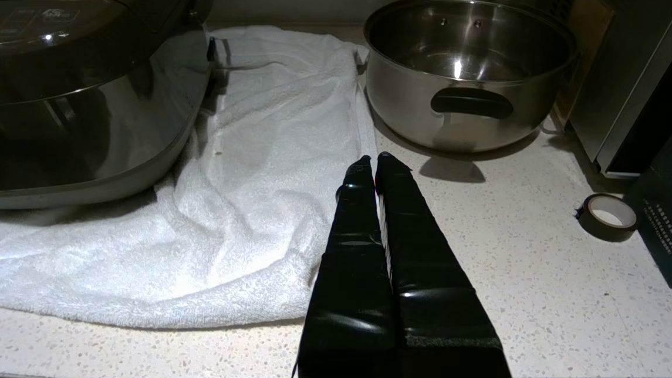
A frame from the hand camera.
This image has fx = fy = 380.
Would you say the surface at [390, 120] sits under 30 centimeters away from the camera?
no
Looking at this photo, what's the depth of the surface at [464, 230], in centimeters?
39.4
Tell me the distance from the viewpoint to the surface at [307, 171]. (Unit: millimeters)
446
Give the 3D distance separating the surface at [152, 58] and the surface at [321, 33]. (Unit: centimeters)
38.1
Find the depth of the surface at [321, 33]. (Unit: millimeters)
666
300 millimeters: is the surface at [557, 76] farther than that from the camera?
yes
